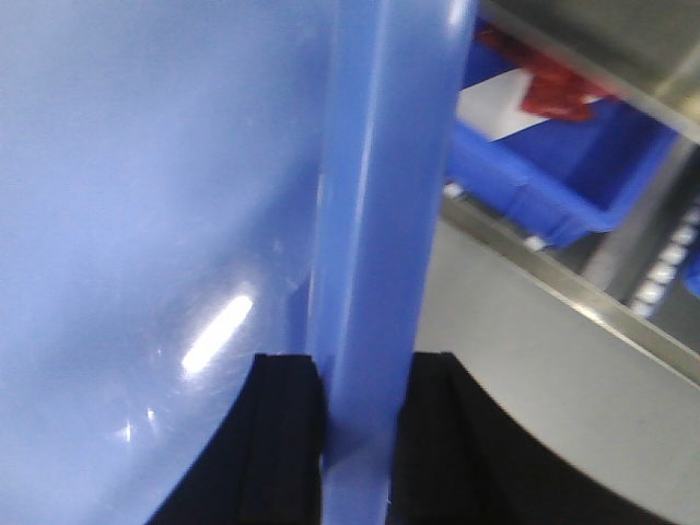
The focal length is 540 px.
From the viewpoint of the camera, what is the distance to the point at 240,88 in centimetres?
21.0

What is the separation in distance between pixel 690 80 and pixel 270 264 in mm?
239

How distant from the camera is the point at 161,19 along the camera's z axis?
0.217 m

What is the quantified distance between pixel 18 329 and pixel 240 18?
15.8 centimetres

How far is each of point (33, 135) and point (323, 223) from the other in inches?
6.87

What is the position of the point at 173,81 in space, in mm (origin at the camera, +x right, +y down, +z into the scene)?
(-68, -63, 211)

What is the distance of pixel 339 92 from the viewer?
0.099 metres

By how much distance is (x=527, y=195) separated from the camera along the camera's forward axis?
71.4 centimetres

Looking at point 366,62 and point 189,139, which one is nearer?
point 366,62

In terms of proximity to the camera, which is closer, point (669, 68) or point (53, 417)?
point (53, 417)

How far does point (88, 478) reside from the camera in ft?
0.751

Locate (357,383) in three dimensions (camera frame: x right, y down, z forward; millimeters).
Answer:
(1, 25, 97)

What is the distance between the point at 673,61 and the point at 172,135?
0.835ft

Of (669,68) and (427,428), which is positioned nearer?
(427,428)

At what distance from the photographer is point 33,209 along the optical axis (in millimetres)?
225

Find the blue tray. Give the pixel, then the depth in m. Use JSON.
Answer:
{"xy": [154, 197], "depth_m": 0.212}

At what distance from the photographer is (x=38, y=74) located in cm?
22.2

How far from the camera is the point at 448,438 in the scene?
8.6cm
